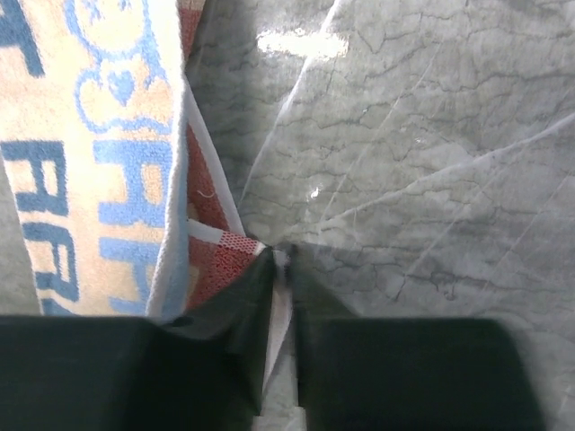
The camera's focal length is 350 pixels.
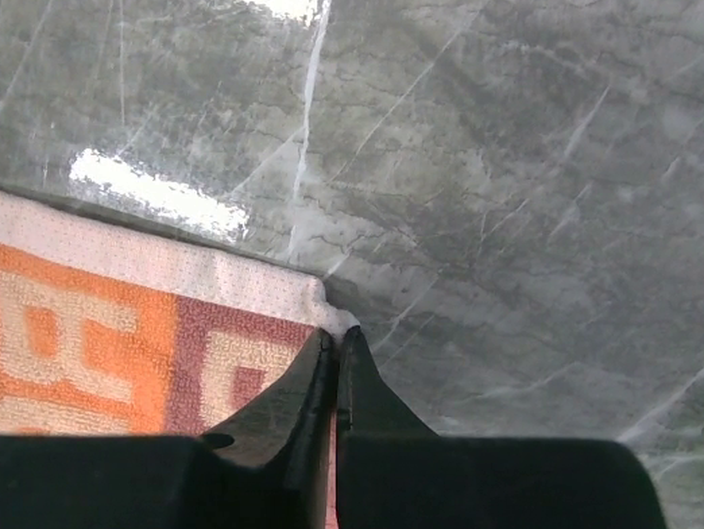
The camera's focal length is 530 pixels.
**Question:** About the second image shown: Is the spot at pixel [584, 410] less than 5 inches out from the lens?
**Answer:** No.

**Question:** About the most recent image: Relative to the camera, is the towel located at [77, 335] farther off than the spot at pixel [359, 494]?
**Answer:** Yes.

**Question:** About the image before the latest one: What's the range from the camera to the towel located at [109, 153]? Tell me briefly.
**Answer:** 5.4 inches or so.

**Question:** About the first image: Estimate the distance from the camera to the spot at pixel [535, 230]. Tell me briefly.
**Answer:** Roughly 4.7 inches from the viewpoint.

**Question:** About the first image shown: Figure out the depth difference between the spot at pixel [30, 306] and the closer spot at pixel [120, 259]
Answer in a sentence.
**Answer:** The gap is 3.1 inches.

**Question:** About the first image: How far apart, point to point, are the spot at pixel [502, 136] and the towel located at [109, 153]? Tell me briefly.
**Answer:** Somewhere around 5.6 inches.

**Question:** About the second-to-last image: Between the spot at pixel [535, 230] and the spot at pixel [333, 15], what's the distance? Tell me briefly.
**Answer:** Around 4.0 inches.

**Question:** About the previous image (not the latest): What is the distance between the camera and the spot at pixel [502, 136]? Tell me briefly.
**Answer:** Roughly 4.5 inches from the viewpoint.

